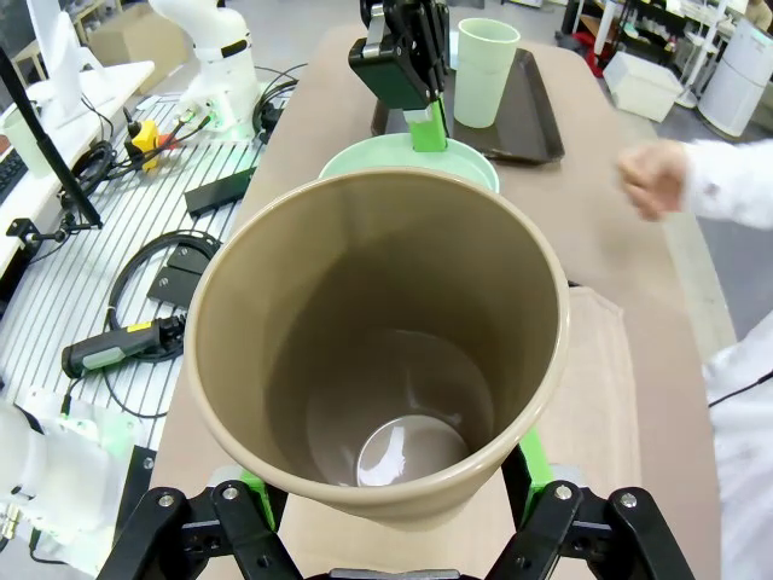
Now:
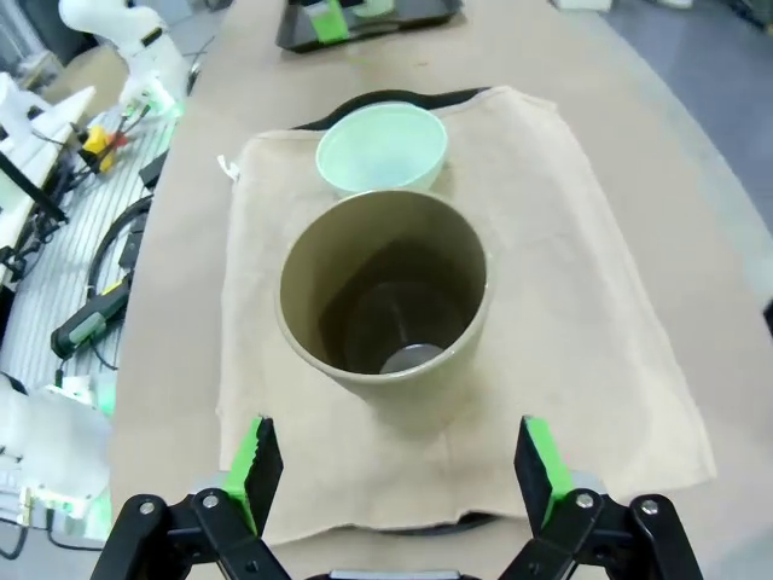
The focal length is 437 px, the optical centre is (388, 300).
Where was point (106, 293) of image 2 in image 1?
[132, 329]
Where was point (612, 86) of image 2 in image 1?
[673, 296]
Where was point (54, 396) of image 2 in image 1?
[65, 433]
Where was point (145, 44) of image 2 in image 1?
[224, 54]
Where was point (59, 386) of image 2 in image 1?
[66, 413]
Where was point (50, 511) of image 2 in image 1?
[36, 531]
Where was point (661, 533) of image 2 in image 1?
on the gripper
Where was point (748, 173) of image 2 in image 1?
[746, 324]
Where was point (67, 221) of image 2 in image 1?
[99, 226]
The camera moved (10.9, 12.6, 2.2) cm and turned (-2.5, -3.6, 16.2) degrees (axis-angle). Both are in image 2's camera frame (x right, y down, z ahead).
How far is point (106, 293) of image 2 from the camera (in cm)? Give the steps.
Match in image 1: (132, 329)
Lens distortion: too large to triangulate
Depth ≈ 55.8 cm
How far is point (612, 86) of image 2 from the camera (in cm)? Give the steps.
Match in image 1: (673, 296)
Lens distortion: too large to triangulate
Depth ≈ 43.5 cm
